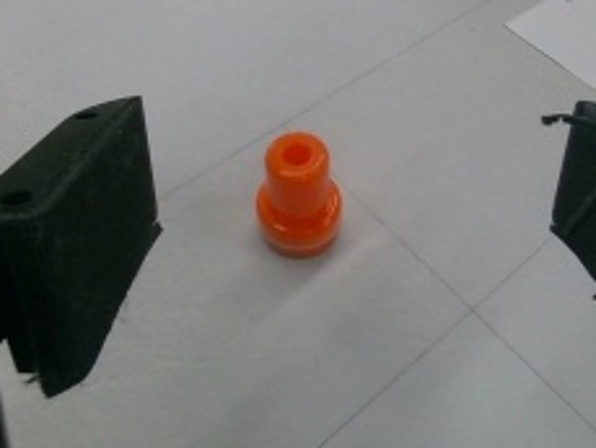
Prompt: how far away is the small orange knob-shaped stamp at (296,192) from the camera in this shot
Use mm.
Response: 156mm

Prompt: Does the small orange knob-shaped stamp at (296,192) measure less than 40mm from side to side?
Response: yes

